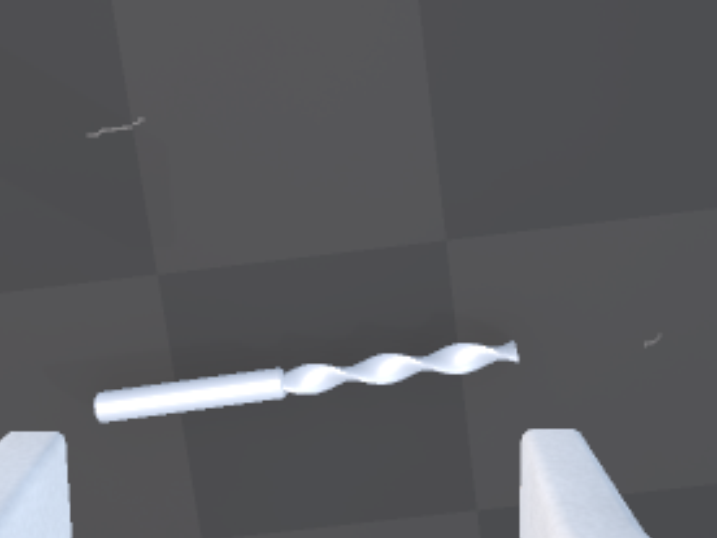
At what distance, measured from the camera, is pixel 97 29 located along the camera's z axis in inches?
5.45

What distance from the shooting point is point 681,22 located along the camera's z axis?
0.136 meters

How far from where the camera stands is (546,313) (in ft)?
0.481

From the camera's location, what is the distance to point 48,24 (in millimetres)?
139

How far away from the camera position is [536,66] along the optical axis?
0.453 feet

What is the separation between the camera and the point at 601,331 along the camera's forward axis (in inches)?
5.79

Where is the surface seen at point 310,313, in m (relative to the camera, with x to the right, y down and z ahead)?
(-0.007, 0.006, 0.148)

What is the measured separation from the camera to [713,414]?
0.491 ft

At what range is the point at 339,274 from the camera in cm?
14.6

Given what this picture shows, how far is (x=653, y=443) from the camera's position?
151 mm
